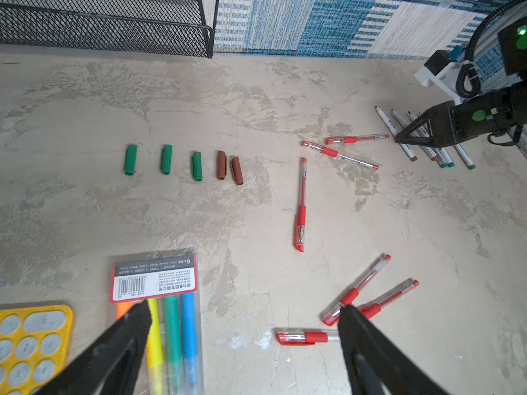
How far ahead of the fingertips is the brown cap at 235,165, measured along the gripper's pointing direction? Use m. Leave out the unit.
0.255
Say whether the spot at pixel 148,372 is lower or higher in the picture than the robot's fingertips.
lower
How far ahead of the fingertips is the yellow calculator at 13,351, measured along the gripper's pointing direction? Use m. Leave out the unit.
0.058
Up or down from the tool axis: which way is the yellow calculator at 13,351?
down
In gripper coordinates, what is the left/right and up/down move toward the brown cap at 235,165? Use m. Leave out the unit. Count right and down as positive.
-0.016, 0.030
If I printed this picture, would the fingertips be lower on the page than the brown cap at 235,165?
yes
